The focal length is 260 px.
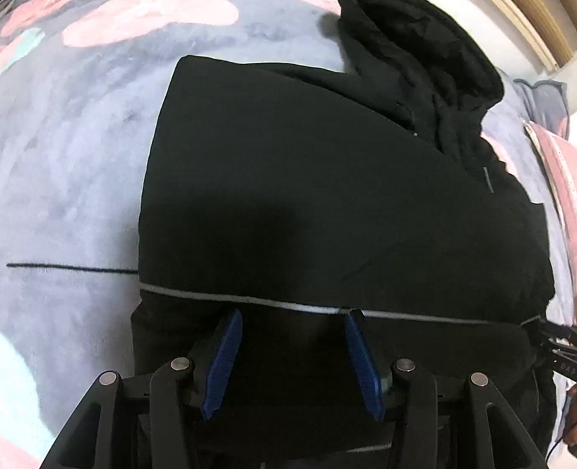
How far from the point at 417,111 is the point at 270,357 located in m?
0.241

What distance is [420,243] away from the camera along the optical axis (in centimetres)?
14.9

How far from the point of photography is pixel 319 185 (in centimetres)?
13.4

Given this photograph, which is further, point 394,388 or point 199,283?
point 199,283

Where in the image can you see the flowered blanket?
(51,171)

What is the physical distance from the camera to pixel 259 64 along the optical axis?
0.588 ft

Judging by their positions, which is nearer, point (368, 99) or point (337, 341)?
point (337, 341)

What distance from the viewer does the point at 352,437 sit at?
9.6 centimetres

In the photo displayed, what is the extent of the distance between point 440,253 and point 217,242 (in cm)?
14.1

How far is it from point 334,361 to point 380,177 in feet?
0.354

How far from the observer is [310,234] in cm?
12.7

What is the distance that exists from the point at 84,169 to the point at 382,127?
197 millimetres

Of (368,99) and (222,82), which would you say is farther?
(368,99)

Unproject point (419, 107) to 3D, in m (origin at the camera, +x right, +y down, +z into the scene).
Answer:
(0.127, -0.126, 0.208)

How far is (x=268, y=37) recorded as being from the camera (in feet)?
0.732

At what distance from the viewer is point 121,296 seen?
0.106 meters

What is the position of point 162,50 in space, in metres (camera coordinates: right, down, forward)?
(-0.117, -0.171, 0.173)

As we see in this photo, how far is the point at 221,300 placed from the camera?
10.8cm
